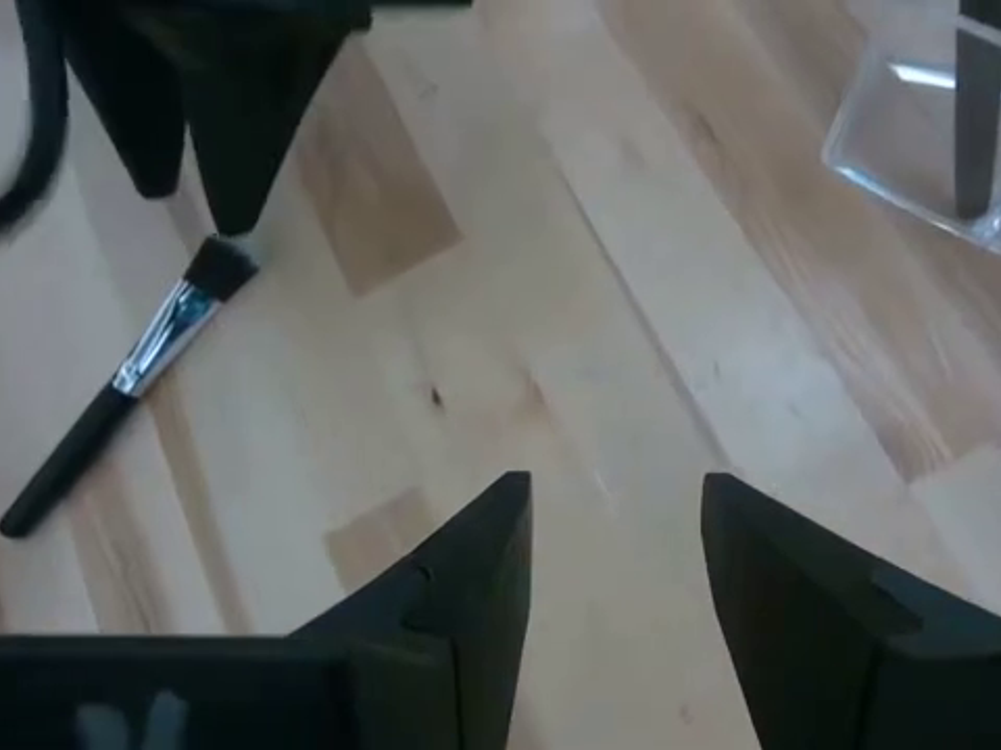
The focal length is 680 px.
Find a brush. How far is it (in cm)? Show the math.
Location: (220, 271)
Opposite edges: (0, 529), (237, 249)
Span in the image = sqrt((237 - 0)^2 + (529 - 249)^2) = 367 px
Physical span: about 13.5 cm
Distance = focal length * physical span / span in the image = 680 * 13.5 / 367 = 25.0 cm
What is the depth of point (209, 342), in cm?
25.5
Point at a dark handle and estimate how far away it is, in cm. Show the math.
Location: (76, 455)
Opposite edges: (12, 536), (122, 394)
Span in the image = sqrt((122 - 12)^2 + (536 - 394)^2) = 180 px
Physical span: about 6.5 cm
Distance = focal length * physical span / span in the image = 680 * 6.5 / 180 = 24.6 cm
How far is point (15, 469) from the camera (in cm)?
25.5
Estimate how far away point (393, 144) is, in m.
0.262
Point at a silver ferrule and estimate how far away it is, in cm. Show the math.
Location: (186, 311)
Opposite edges: (118, 391), (201, 291)
Span in the image = sqrt((201 - 118)^2 + (391 - 291)^2) = 130 px
Physical span: about 4.8 cm
Distance = focal length * physical span / span in the image = 680 * 4.8 / 130 = 25.1 cm
